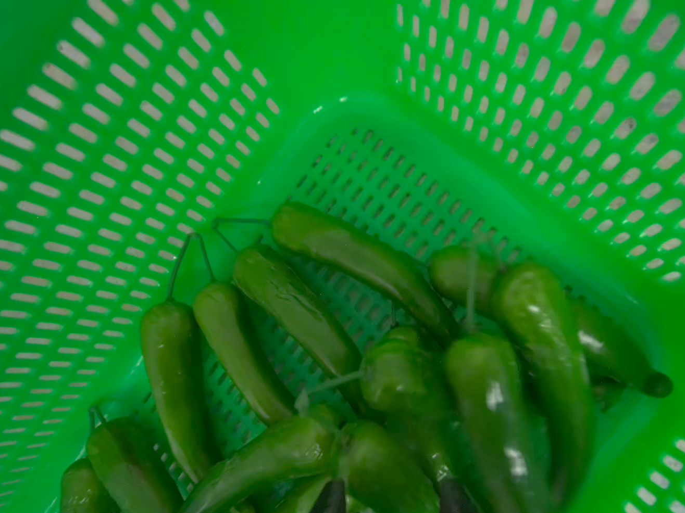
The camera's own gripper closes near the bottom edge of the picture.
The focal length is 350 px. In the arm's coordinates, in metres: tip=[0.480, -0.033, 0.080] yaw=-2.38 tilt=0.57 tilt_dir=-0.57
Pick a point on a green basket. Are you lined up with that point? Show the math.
Green basket: pixel (665, 146)
Where the gripper would land: (403, 477)
Offset right in the image ≈ 0.072 m
Offset up in the image ≈ 0.089 m
Image right, in the arm's axes = (cos(yaw), sin(yaw)) = (cos(-2.38), sin(-2.38)) = (-0.724, -0.690)
Image up, in the arm's axes = (-sin(yaw), cos(yaw)) = (0.690, -0.724)
Move = offset right × image right + offset up × image up = 0.072 × (-0.724, -0.690) + 0.089 × (0.690, -0.724) = (0.009, -0.114) m
Target = tip + move = (0.480, -0.033) + (0.009, -0.114) = (0.489, -0.147) m
Length of the move = √(0.009² + (-0.114)²) = 0.114 m
Lined up (within 0.02 m)? 0.114 ≥ 0.02, so no
